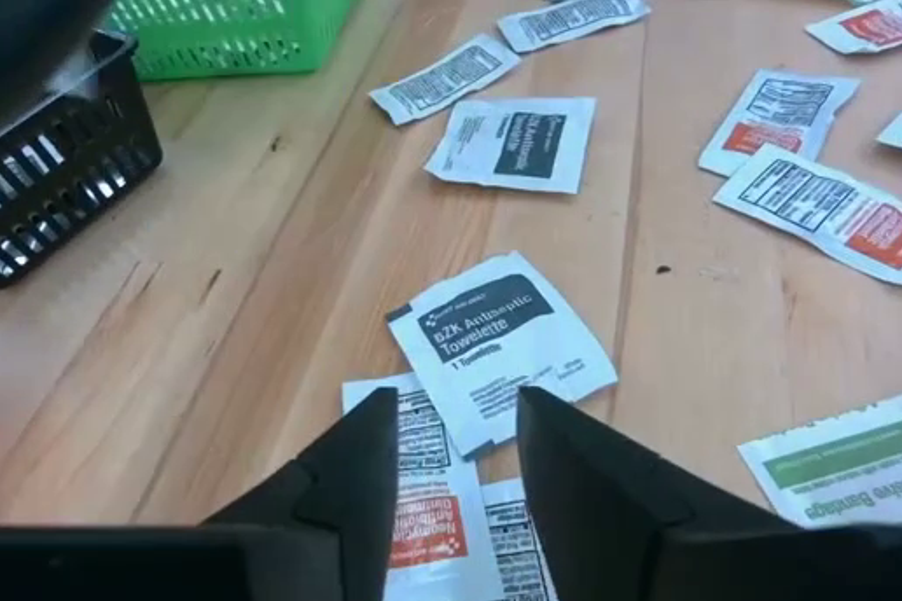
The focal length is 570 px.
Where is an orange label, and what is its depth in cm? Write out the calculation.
Location: (430, 540)
Edge pixels: (419, 499), (429, 561)
Size in pixels = √((429 - 419)² + (561 - 499)²) = 63 px
Physical size ≈ 1.5 cm
Depth = focal length × physical size / size in pixels = 570 × 1.5 / 63 = 13.6 cm
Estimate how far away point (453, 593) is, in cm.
13.1
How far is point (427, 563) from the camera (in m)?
0.135
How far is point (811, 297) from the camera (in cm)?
15.7
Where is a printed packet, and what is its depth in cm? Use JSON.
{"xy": [784, 112], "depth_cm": 20.0}
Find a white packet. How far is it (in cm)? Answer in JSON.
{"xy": [892, 241], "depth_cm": 16.1}
